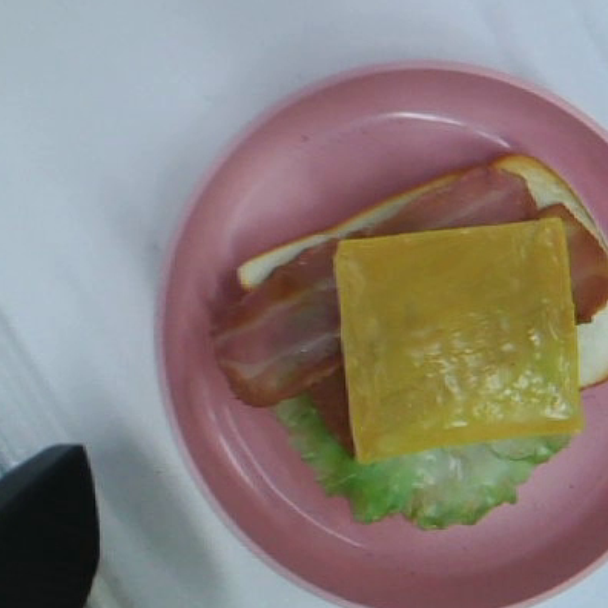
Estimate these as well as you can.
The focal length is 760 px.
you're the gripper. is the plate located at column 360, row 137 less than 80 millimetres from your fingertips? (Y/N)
N
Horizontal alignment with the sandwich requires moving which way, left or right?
right
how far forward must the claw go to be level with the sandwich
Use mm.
roughly 153 millimetres
